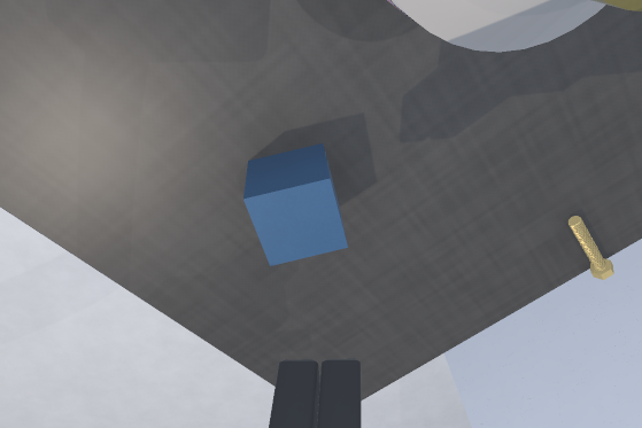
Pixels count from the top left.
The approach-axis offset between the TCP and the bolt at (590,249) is 9.6 cm.
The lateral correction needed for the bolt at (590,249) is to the right.
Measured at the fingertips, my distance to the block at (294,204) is 6.1 cm.
